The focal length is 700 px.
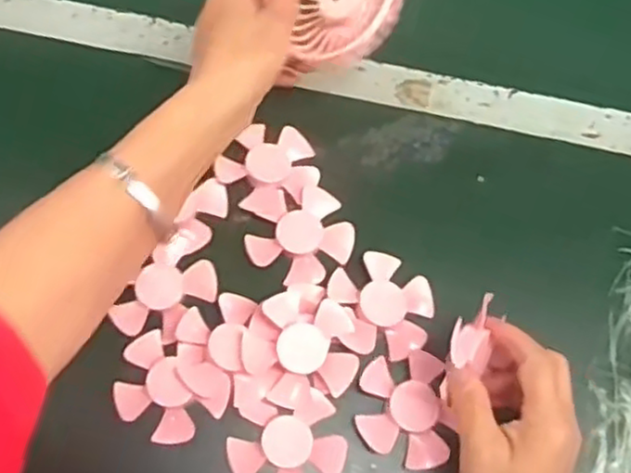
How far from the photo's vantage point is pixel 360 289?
46.7cm

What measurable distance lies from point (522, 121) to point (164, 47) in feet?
0.909

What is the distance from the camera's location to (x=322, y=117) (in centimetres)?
52.4

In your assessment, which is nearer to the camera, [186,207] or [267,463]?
[267,463]

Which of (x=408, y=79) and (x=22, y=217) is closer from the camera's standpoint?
(x=22, y=217)

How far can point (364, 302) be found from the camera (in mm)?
464

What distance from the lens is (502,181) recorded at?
51.7 centimetres

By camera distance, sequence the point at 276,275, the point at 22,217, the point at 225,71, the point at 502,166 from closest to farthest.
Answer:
the point at 22,217
the point at 225,71
the point at 276,275
the point at 502,166

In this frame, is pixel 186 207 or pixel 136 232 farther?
pixel 186 207

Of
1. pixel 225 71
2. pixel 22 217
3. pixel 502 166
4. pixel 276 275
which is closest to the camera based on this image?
pixel 22 217

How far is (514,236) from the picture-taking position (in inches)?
19.99

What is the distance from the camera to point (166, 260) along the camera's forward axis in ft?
1.534

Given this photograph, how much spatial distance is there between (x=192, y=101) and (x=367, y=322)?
0.181 m

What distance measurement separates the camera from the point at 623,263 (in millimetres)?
498

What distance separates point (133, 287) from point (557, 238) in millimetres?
297

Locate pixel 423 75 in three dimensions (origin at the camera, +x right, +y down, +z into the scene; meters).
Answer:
(0.082, -0.123, 0.541)

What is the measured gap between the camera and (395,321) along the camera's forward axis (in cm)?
46.3

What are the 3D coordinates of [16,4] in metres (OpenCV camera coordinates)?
(-0.236, -0.183, 0.537)

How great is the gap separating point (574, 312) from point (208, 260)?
0.829ft

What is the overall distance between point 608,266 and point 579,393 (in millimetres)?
92

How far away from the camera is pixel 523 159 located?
0.523m

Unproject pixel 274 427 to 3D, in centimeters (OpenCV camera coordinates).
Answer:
(-2.6, 11.9, 43.5)

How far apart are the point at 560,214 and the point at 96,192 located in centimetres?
32.8
